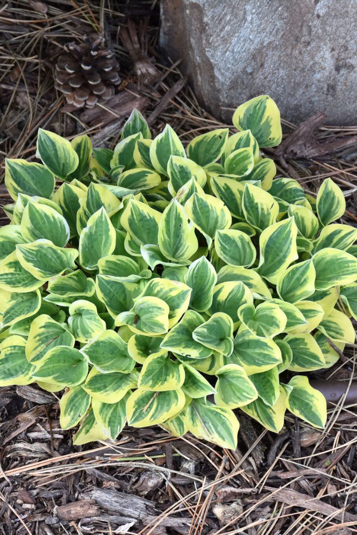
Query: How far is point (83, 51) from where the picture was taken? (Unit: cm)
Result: Approximately 71.5 centimeters.
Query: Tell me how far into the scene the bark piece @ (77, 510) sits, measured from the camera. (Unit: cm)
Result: Approximately 50.8 centimeters.
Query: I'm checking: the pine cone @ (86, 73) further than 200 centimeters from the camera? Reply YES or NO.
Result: NO.
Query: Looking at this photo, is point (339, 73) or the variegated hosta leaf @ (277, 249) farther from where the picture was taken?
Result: Point (339, 73).
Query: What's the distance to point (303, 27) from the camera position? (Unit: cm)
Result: Approximately 62.0 centimeters.
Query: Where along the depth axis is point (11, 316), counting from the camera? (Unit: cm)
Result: Approximately 49.6 centimeters.
